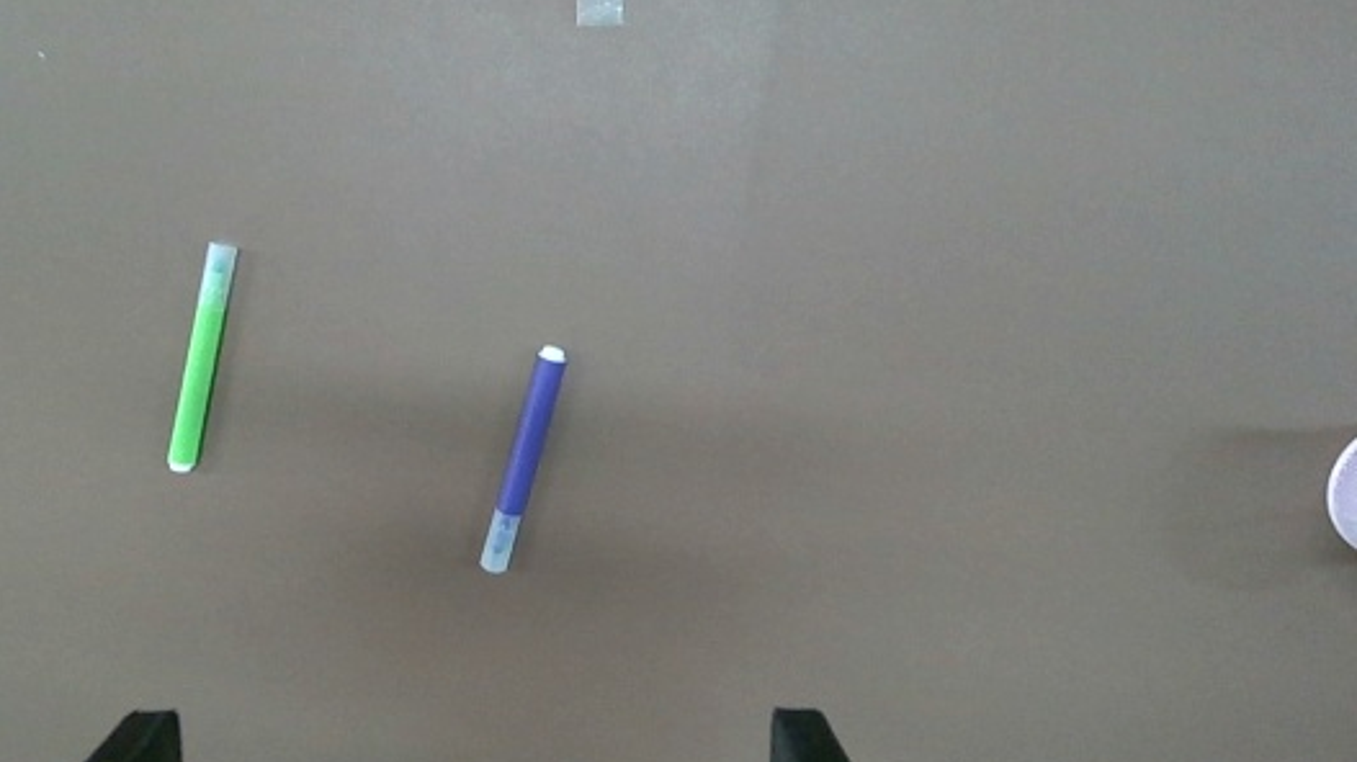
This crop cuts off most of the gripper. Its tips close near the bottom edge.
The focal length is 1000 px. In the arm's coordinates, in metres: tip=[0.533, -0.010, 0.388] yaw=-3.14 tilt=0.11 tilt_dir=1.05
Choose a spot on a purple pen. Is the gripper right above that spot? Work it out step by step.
Purple pen: pixel (552, 364)
Spot straight below the gripper: (563, 336)
Gap right in the picture ≈ -0.006 m
Gap up in the picture ≈ -0.014 m
Picture right, in the arm's axes = (cos(yaw), sin(yaw)) = (cos(-3.14), sin(-3.14)) = (-1.000, -0.002)
Picture up, in the arm's axes = (-sin(yaw), cos(yaw)) = (0.002, -1.000)
Move = gap right × picture right + gap up × picture up = -0.006 × (-1.000, -0.002) + (-0.014) × (0.002, -1.000) = (0.006, 0.014) m
Goal = tip + move = (0.533, -0.010) + (0.006, 0.014) = (0.539, 0.004) m
Length of the move = √(0.006² + 0.014²) = 0.015 m
Lined up (within 0.02 m)? 0.015 < 0.02, so yes
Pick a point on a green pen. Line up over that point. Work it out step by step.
Green pen: pixel (220, 256)
Spot straight below the gripper: (563, 336)
Gap right in the picture ≈ -0.187 m
Gap up in the picture ≈ 0.046 m
Picture right, in the arm's axes = (cos(yaw), sin(yaw)) = (cos(-3.14), sin(-3.14)) = (-1.000, -0.002)
Picture up, in the arm's axes = (-sin(yaw), cos(yaw)) = (0.002, -1.000)
Move = gap right × picture right + gap up × picture up = -0.187 × (-1.000, -0.002) + 0.046 × (0.002, -1.000) = (0.187, -0.046) m
Goal = tip + move = (0.533, -0.010) + (0.187, -0.046) = (0.720, -0.056) m
Length of the move = √(0.187² + (-0.046)²) = 0.193 m
Lined up before the move (within 0.02 m)? 0.193 ≥ 0.02, so no
